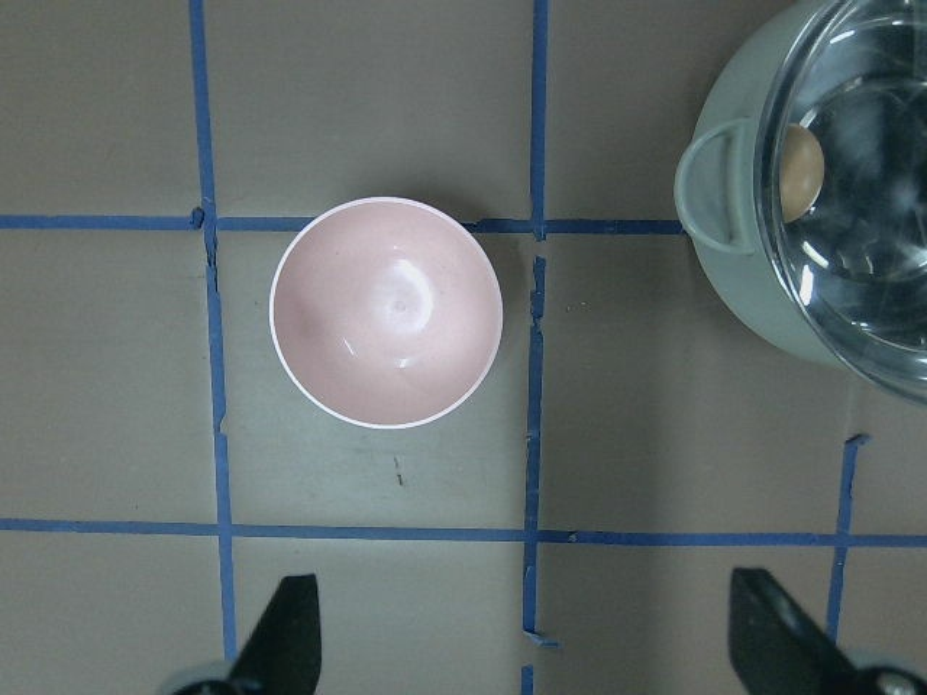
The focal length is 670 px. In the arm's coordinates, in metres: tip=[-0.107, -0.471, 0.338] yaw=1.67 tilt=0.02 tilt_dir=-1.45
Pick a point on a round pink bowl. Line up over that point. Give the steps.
Round pink bowl: pixel (387, 300)
Spot straight below the gripper: (495, 374)
Gap right in the image: about -0.078 m
Gap up in the image: about 0.057 m
Image right, in the arm's axes = (cos(yaw), sin(yaw)) = (cos(1.67), sin(1.67)) = (-0.099, 0.995)
Image up, in the arm's axes = (-sin(yaw), cos(yaw)) = (-0.995, -0.099)
Move = gap right * image right + gap up * image up = -0.078 * (-0.099, 0.995) + 0.057 * (-0.995, -0.099) = (-0.049, -0.083) m
Goal = tip + move = (-0.107, -0.471) + (-0.049, -0.083) = (-0.156, -0.554) m
Length of the move = sqrt((-0.049)^2 + (-0.083)^2) = 0.096 m
Lined up before the move (within 0.02 m)? 0.096 >= 0.02, so no
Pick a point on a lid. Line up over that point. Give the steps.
Lid: pixel (850, 80)
Spot straight below the gripper: (495, 374)
Gap right in the image: about 0.222 m
Gap up in the image: about 0.190 m
Image right, in the arm's axes = (cos(yaw), sin(yaw)) = (cos(1.67), sin(1.67)) = (-0.099, 0.995)
Image up, in the arm's axes = (-sin(yaw), cos(yaw)) = (-0.995, -0.099)
Move = gap right * image right + gap up * image up = 0.222 * (-0.099, 0.995) + 0.190 * (-0.995, -0.099) = (-0.211, 0.202) m
Goal = tip + move = (-0.107, -0.471) + (-0.211, 0.202) = (-0.318, -0.269) m
Length of the move = sqrt((-0.211)^2 + 0.202^2) = 0.292 m
Lined up before the move (within 0.02 m)? 0.292 >= 0.02, so no
